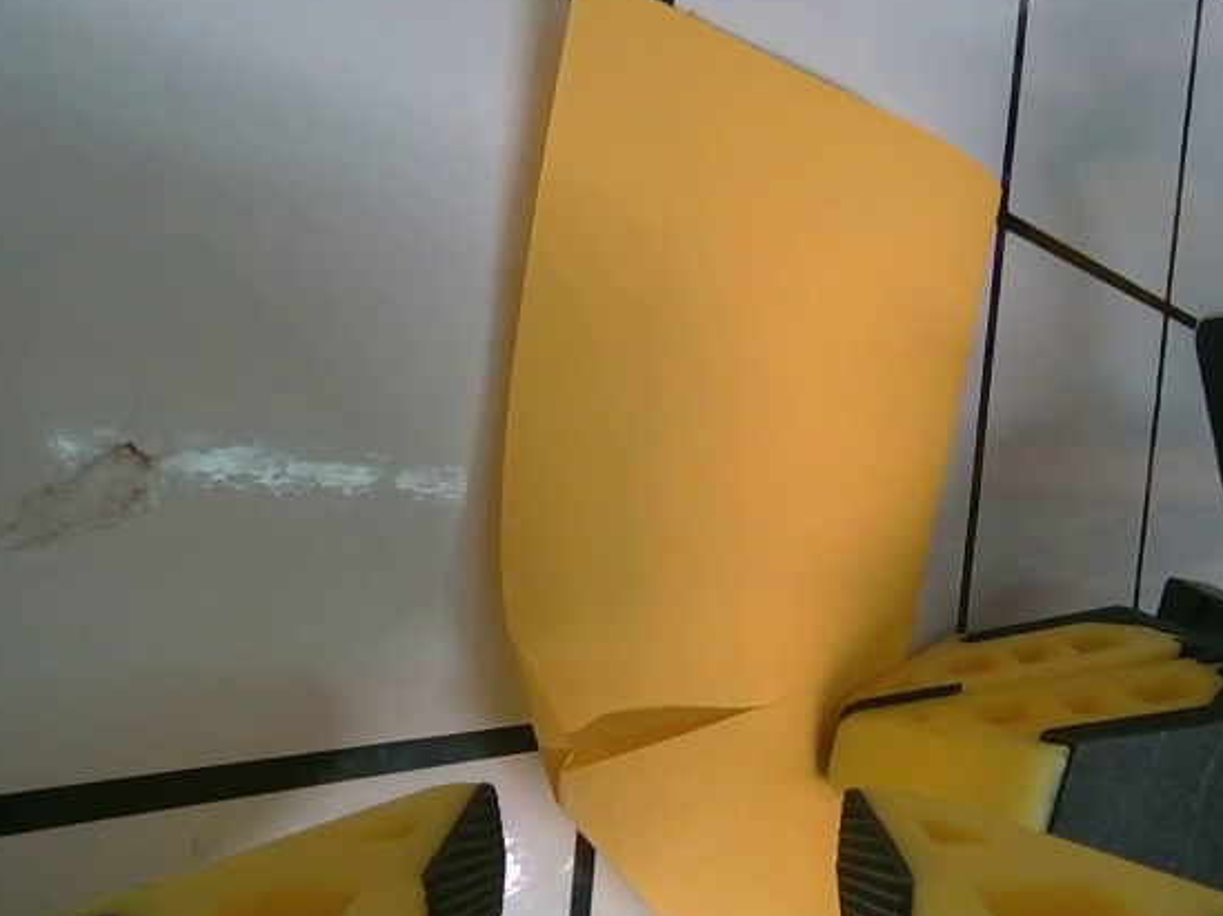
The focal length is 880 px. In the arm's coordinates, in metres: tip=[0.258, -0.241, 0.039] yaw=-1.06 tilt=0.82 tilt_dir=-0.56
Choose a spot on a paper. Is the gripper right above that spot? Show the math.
Paper: at (754, 279)
Going straight down, the gripper lands at: (506, 745)
Error right in the picture ~ 0.046 m
Error up in the picture ~ 0.065 m
Picture right, in the arm's axes = (cos(yaw), sin(yaw)) = (cos(-1.06), sin(-1.06)) = (0.489, -0.872)
Picture up, in the arm's axes = (-sin(yaw), cos(yaw)) = (0.872, 0.489)
Move = error right * picture right + error up * picture up = 0.046 * (0.489, -0.872) + 0.065 * (0.872, 0.489) = (0.079, -0.008) m
Goal = tip + move = (0.258, -0.241) + (0.079, -0.008) = (0.337, -0.249) m
Length of the move = sqrt(0.079**2 + (-0.008)**2) = 0.079 m
Lined up (within 0.02 m)? 0.079 >= 0.02, so no
